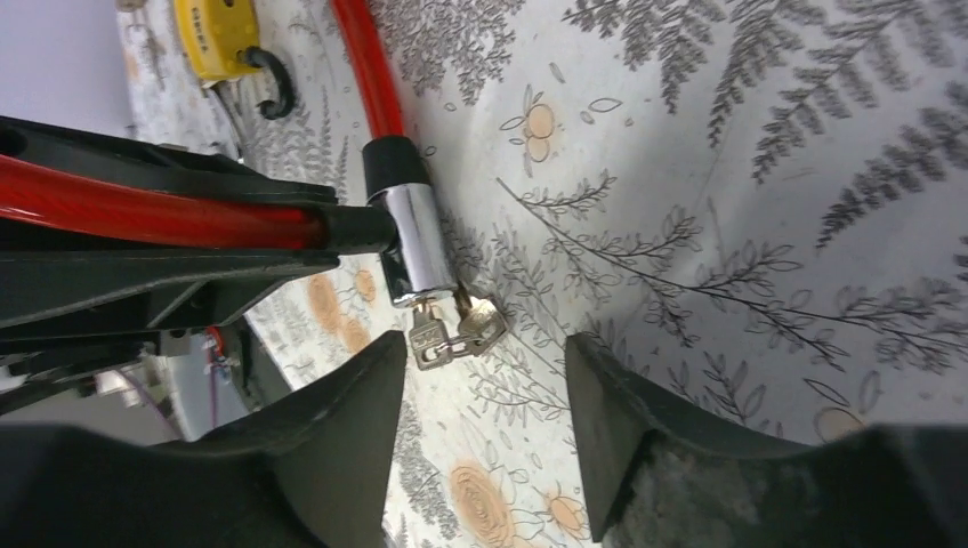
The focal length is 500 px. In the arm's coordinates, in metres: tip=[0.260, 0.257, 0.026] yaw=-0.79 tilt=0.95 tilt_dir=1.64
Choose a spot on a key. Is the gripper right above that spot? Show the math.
Key: pixel (482, 328)
Where the gripper would land: (534, 320)
Gap right in the image ≈ -0.020 m
Gap up in the image ≈ -0.007 m
Image right, in the arm's axes = (cos(yaw), sin(yaw)) = (cos(-0.79), sin(-0.79)) = (0.704, -0.710)
Image up, in the arm's axes = (-sin(yaw), cos(yaw)) = (0.710, 0.704)
Move = gap right · image right + gap up · image up = -0.020 · (0.704, -0.710) + (-0.007) · (0.710, 0.704) = (-0.019, 0.009) m
Target = tip + move = (0.260, 0.257) + (-0.019, 0.009) = (0.241, 0.266) m
Length of the move = √((-0.019)² + 0.009²) = 0.021 m
Lined up (within 0.02 m)? 0.021 ≥ 0.02, so no
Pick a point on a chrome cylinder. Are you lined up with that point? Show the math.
Chrome cylinder: pixel (418, 271)
Where the gripper would land: (534, 320)
Gap right in the image ≈ -0.034 m
Gap up in the image ≈ 0.014 m
Image right, in the arm's axes = (cos(yaw), sin(yaw)) = (cos(-0.79), sin(-0.79)) = (0.704, -0.710)
Image up, in the arm's axes = (-sin(yaw), cos(yaw)) = (0.710, 0.704)
Move = gap right · image right + gap up · image up = -0.034 · (0.704, -0.710) + 0.014 · (0.710, 0.704) = (-0.014, 0.034) m
Target = tip + move = (0.260, 0.257) + (-0.014, 0.034) = (0.246, 0.291) m
Length of the move = √((-0.014)² + 0.034²) = 0.037 m
Lined up (within 0.02 m)? 0.037 ≥ 0.02, so no
